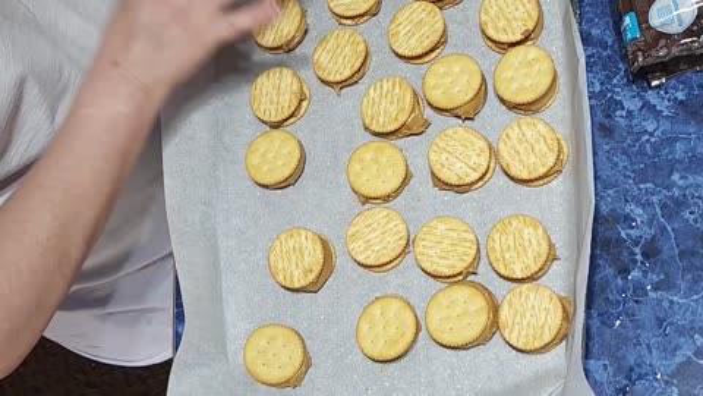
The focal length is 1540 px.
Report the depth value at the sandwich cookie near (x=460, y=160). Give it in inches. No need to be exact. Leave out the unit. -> 43
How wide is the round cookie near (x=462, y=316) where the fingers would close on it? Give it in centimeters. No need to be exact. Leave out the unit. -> 4
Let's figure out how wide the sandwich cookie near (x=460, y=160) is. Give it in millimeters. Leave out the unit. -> 46
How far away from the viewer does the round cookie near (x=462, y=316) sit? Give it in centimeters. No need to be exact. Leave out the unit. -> 107
